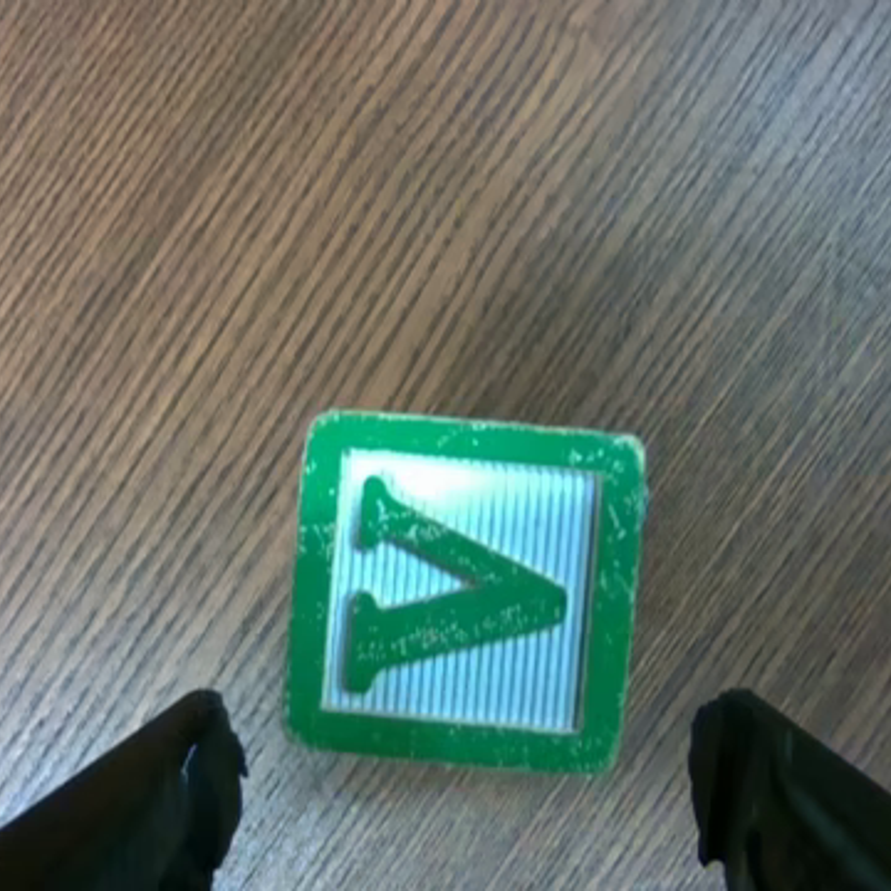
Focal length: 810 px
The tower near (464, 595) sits 7 centimetres from the camera.
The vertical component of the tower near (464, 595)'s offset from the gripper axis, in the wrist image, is 3 centimetres up.
